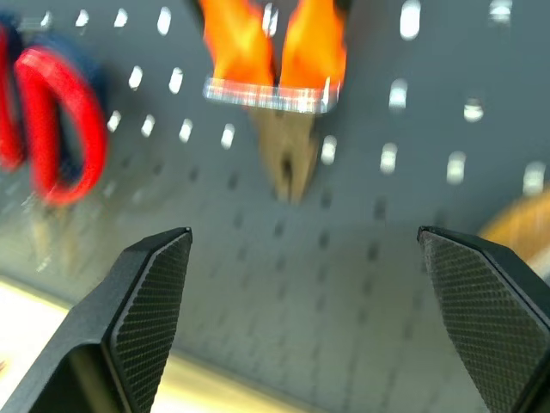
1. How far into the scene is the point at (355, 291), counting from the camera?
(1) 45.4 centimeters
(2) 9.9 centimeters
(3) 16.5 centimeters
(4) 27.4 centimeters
3
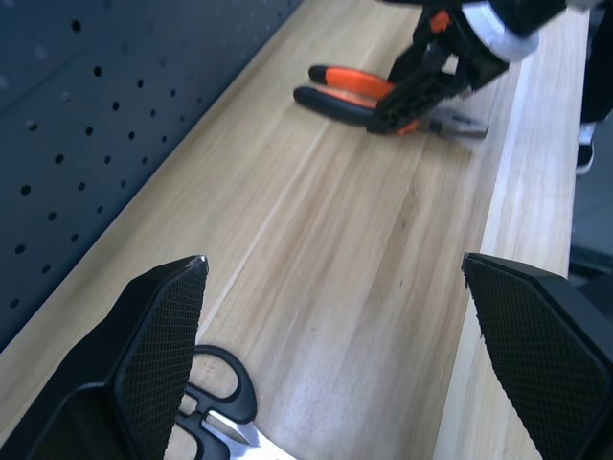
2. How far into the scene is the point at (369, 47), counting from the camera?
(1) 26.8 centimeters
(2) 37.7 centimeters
2
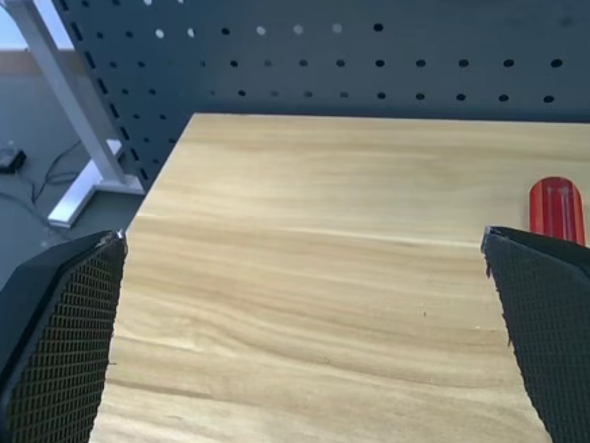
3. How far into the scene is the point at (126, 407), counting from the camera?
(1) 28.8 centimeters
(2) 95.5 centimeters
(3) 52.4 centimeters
1
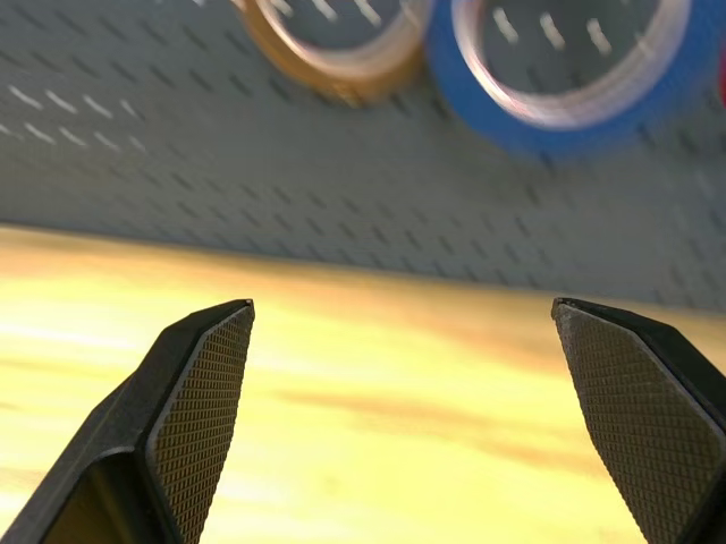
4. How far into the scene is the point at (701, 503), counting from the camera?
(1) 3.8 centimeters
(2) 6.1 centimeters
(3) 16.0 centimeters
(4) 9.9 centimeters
2
